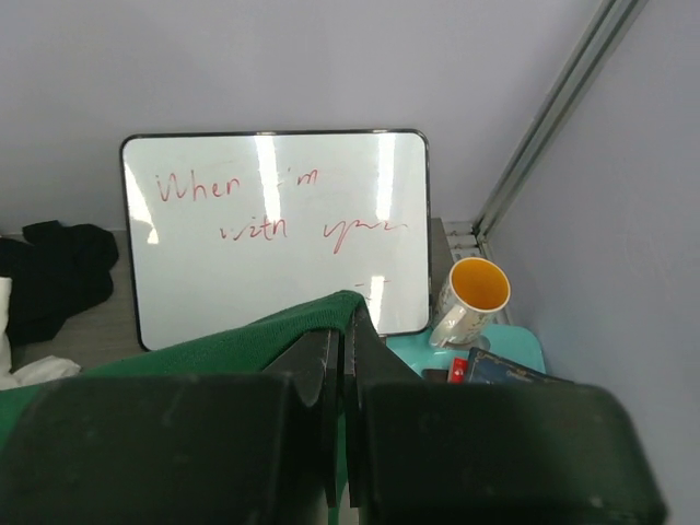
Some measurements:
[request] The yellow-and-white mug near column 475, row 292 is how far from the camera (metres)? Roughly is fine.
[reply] Roughly 0.66 metres
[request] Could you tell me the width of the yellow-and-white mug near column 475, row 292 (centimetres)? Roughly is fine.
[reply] Roughly 7 centimetres
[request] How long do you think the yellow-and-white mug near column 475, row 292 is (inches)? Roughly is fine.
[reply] Roughly 5 inches
